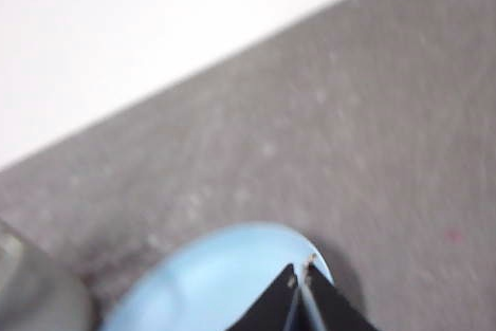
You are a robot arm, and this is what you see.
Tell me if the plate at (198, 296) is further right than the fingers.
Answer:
no
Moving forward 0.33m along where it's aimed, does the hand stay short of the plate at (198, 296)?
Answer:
no
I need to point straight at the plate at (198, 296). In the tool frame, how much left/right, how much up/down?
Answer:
0.079m left, 0.145m down
